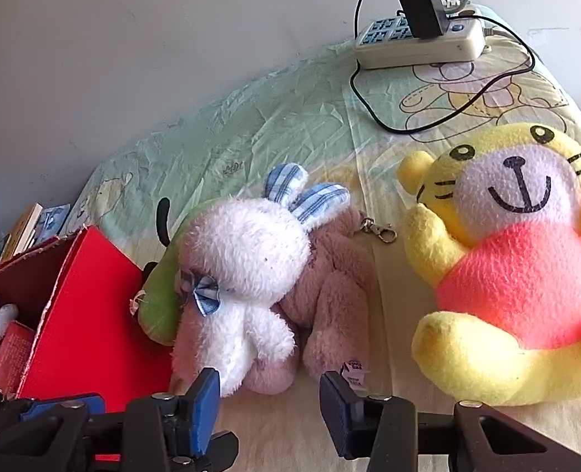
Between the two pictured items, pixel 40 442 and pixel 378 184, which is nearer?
pixel 40 442

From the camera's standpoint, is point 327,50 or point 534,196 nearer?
point 534,196

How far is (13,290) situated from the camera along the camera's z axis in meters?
0.372

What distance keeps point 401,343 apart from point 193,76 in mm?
576

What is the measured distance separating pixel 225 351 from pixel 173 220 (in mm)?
290

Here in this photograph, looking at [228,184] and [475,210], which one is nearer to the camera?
[475,210]

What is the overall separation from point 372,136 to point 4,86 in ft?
2.366

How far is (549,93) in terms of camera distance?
1.084 feet

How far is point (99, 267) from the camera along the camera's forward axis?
28.5 centimetres

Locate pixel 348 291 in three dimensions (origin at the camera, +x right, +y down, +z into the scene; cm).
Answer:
(3.7, 3.5, 26.0)

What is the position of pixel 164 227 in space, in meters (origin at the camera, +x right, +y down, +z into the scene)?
(-0.100, -0.008, 0.318)

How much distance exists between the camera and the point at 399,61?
0.466m

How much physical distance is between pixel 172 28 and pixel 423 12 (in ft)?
1.292

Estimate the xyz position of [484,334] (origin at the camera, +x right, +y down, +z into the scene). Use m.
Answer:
(0.079, 0.038, 0.151)

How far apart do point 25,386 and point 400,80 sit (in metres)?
0.472

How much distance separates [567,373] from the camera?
151 millimetres

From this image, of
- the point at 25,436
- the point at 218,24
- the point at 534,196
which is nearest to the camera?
the point at 25,436

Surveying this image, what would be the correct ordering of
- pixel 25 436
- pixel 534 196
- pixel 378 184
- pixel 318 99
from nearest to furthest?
pixel 25 436
pixel 534 196
pixel 378 184
pixel 318 99

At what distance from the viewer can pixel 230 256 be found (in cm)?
22.7

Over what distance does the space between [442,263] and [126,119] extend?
686mm

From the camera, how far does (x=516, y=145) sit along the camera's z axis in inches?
8.27

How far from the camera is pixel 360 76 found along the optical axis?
0.499 m

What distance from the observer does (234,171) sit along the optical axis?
1.608 feet
